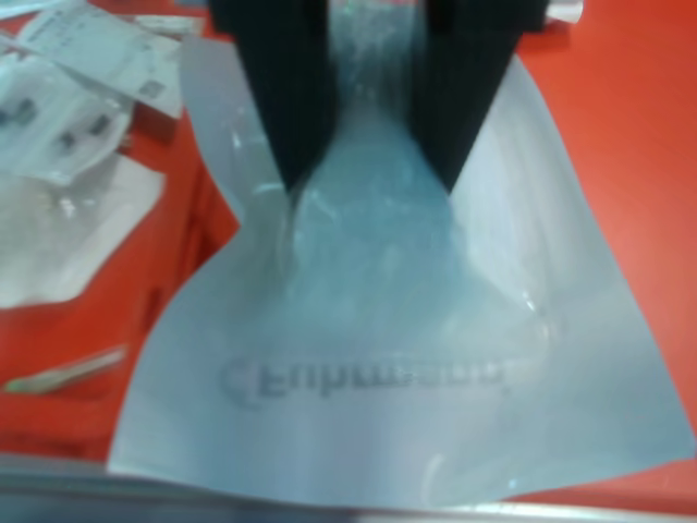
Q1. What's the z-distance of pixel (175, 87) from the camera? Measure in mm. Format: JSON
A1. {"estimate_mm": 407}

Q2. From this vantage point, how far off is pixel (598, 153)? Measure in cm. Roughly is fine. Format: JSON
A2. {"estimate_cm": 38}

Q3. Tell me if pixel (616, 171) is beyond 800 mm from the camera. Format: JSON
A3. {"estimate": false}

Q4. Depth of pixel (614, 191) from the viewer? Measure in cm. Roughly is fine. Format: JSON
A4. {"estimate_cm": 37}

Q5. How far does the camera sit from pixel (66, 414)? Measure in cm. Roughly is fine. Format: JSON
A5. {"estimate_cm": 27}

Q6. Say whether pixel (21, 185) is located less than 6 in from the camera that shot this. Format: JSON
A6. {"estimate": false}

